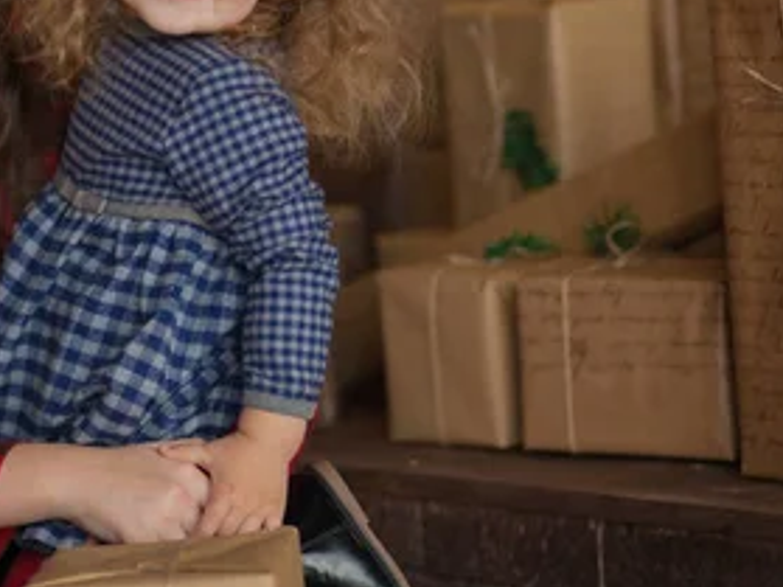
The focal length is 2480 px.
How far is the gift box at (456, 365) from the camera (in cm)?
267.6
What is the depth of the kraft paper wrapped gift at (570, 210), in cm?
267.2
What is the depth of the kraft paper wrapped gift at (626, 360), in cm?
253.7
